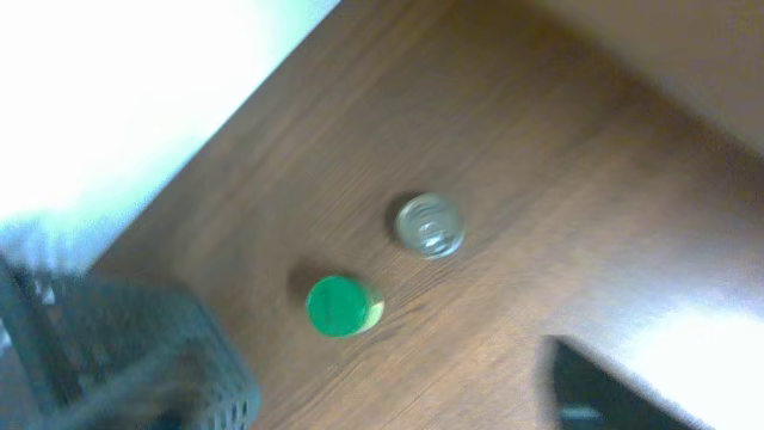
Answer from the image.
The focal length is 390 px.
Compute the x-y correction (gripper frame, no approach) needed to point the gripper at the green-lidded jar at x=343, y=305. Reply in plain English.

The alignment correction needed for the green-lidded jar at x=343, y=305 in the tool frame is 4.0 cm left and 19.2 cm down.

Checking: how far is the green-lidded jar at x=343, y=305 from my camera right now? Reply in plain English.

The z-distance from the camera to the green-lidded jar at x=343, y=305 is 41.7 cm.

